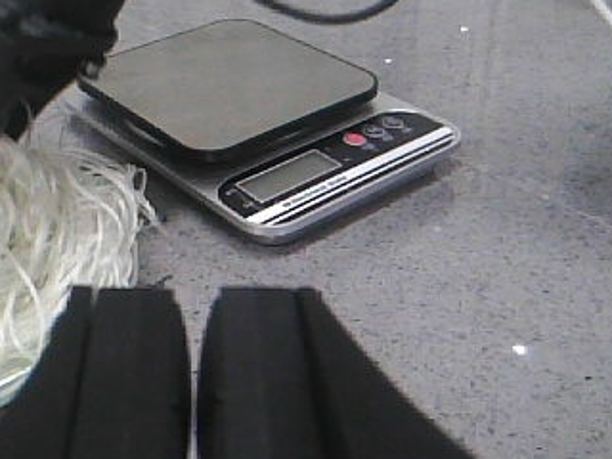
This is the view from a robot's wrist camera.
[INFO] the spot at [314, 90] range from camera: 528 millimetres.
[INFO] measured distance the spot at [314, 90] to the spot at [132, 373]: 443 millimetres.
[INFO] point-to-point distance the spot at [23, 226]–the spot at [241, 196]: 116 millimetres.
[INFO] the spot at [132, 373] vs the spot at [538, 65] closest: The spot at [132, 373].
